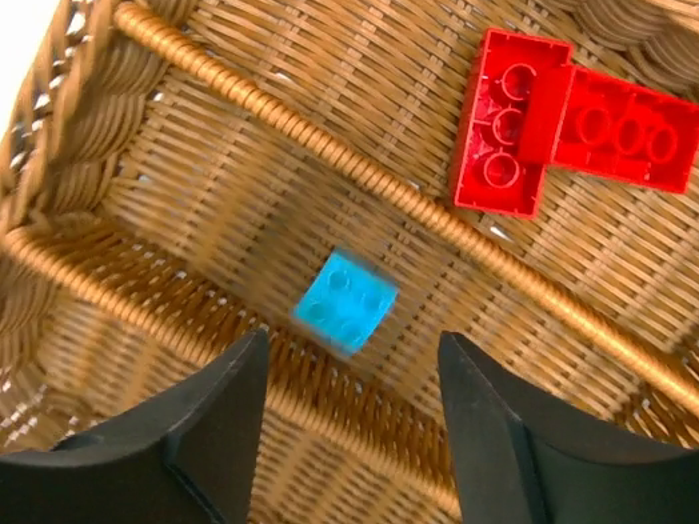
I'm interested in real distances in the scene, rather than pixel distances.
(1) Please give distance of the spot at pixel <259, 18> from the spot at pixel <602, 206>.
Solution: About 16.0 cm
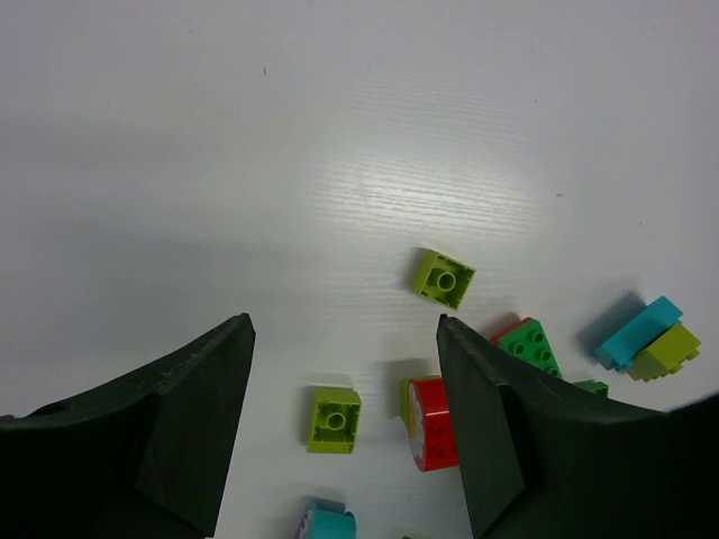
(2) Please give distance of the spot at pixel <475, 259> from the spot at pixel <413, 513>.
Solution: About 20.9 cm
